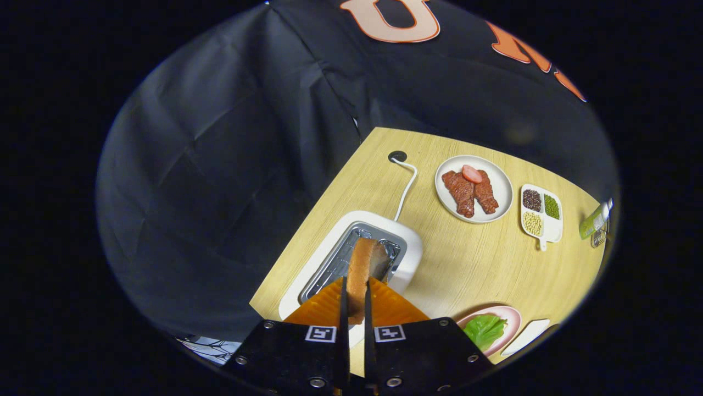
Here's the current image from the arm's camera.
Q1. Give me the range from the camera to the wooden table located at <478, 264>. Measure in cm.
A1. 29 cm

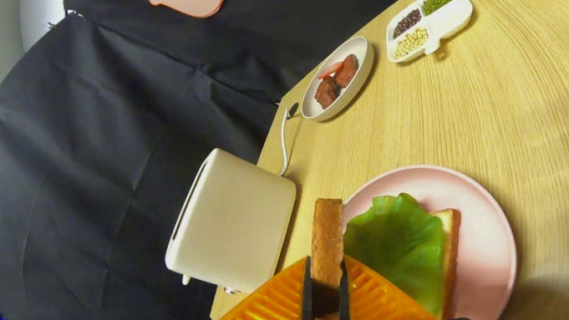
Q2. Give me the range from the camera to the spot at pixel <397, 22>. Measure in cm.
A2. 39 cm

